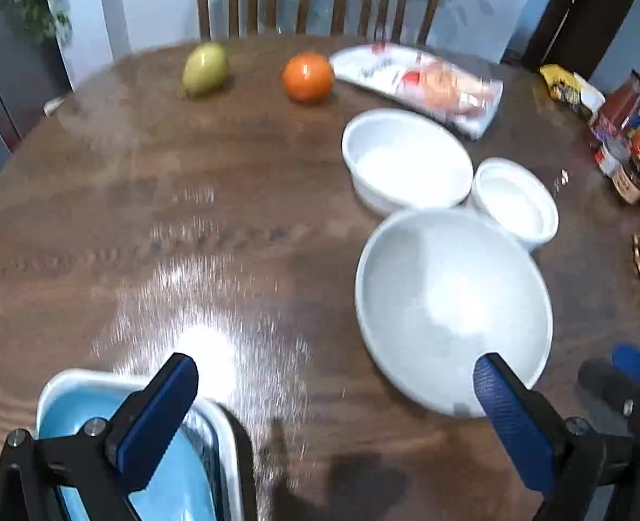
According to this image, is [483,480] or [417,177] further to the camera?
[417,177]

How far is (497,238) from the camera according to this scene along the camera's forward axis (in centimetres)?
21.8

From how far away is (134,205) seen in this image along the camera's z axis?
0.267 m

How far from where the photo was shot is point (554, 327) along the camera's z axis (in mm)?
245

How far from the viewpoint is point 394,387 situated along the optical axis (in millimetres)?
212

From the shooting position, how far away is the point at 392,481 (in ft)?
0.584

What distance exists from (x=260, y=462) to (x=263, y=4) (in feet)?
4.021

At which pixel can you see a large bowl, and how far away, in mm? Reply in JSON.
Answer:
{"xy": [452, 309], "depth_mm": 236}

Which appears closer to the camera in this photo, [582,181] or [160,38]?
[582,181]

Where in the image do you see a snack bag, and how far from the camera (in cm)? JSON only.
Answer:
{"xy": [425, 87], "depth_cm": 34.1}

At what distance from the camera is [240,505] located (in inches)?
5.71

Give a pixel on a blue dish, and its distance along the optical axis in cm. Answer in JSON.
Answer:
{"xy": [177, 503], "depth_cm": 14.4}

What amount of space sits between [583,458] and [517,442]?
2.4 cm

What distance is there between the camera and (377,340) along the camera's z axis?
178 mm

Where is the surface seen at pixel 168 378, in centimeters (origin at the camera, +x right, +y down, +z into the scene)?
(-4.8, 3.6, 9.1)

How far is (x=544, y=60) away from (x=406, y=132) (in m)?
3.641

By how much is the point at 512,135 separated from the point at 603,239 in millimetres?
196

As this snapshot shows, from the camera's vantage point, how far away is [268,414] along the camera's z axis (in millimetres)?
195

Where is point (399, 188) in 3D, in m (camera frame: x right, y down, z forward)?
(0.074, -0.068, 0.299)

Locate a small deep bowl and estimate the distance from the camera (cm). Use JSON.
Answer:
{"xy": [517, 201], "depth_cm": 26.4}

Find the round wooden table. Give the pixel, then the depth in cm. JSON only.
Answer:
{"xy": [150, 211], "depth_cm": 26.5}

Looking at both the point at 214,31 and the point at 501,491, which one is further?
the point at 214,31

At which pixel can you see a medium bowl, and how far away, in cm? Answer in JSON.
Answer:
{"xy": [406, 163], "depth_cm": 30.9}
